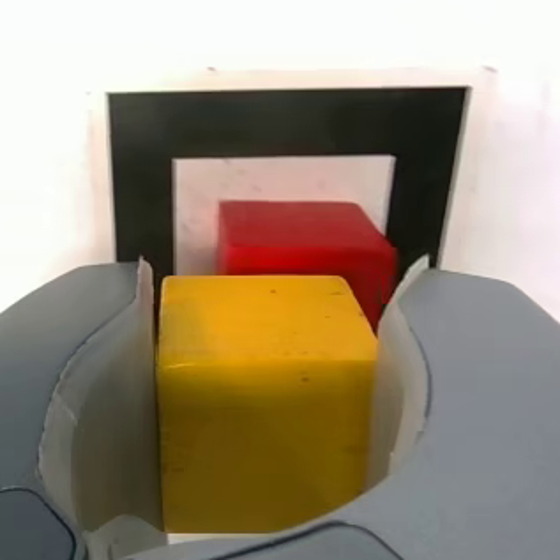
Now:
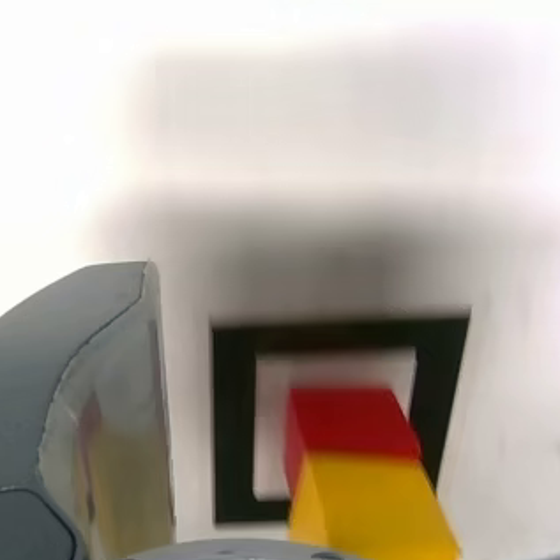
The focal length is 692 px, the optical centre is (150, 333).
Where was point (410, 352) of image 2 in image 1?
[383, 158]
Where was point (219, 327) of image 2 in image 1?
[120, 107]
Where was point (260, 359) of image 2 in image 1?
[179, 162]
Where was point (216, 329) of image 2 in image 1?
[115, 109]
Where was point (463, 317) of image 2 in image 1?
[456, 99]
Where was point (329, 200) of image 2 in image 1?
out of view
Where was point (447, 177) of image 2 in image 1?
out of view
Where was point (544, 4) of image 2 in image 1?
out of view
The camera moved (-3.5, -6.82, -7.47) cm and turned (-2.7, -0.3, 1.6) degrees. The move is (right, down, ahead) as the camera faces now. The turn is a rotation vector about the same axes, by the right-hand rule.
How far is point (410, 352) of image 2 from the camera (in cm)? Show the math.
Match in image 1: (383, 158)
Lens distortion: small
Without the rotation = (383, 158) rotated by (2.7, 0.3, -1.6) degrees = (385, 116)
Parallax in y = 116 - 352 = -236 px
Pixels from centre = 116 - 333 = -217 px
Depth = (focal length * move down - pixels from centre * move ahead) / parallax = (692 * (-6.82) - (-217) * (-7.47)) / (-236) = (-4719.44 - 1620.99) / (-236) = -6340.43 / (-236) = 26.9 cm
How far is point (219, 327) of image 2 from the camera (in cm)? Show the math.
Match in image 1: (120, 107)
Lens distortion: small
Without the rotation = (120, 107) rotated by (2.7, 0.3, -1.6) degrees = (116, 71)
Parallax in y = 71 - 327 = -256 px
Pixels from centre = 71 - 333 = -262 px
Depth = (focal length * move down - pixels from centre * move ahead) / parallax = (692 * (-6.82) - (-262) * (-7.47)) / (-256) = (-4719.44 - 1957.14) / (-256) = -6676.58 / (-256) = 26.1 cm
